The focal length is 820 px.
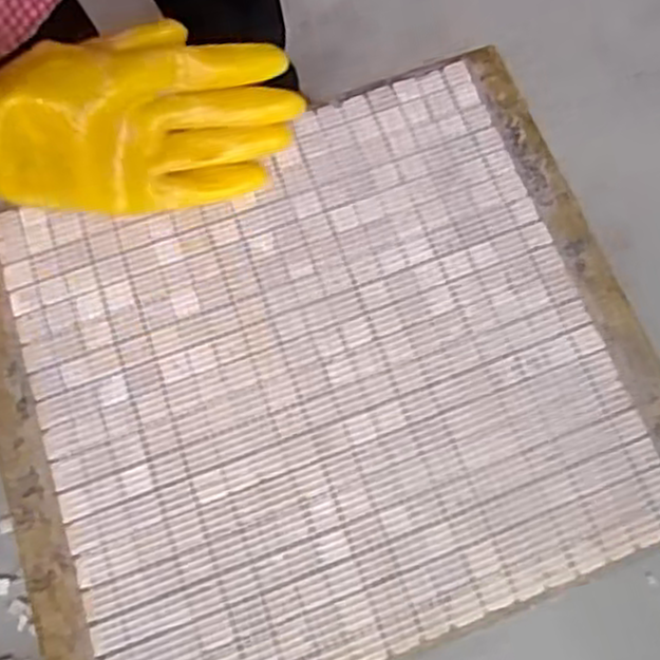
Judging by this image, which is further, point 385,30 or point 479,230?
point 385,30

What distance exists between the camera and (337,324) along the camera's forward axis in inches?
19.05

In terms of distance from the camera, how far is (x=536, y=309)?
1.597ft

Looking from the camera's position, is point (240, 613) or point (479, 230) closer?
point (240, 613)

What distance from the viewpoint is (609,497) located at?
0.453m

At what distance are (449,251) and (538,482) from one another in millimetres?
144

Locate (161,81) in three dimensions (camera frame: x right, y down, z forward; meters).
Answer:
(-0.095, -0.142, 0.466)

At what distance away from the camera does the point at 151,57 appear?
1.505 feet

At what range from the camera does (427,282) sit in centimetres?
49.2

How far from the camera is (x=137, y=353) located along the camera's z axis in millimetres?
480

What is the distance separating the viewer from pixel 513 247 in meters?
0.498

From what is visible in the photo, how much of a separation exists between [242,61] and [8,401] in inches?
9.27

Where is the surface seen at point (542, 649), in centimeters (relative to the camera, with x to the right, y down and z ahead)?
(22.1, 32.6, 86.4)

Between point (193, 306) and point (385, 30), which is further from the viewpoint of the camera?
point (385, 30)

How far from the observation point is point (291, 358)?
1.570 feet

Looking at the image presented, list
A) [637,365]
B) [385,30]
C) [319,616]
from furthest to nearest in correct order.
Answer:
[385,30], [637,365], [319,616]

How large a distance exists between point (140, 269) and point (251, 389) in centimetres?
9.9

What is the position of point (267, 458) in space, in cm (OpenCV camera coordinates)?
(-3.3, 6.9, 46.2)

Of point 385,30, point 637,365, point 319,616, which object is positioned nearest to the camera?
point 319,616

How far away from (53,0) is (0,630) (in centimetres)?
61.1

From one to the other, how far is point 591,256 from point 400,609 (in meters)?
0.236

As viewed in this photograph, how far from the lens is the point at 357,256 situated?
49.7cm

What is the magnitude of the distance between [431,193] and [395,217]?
2.8 cm
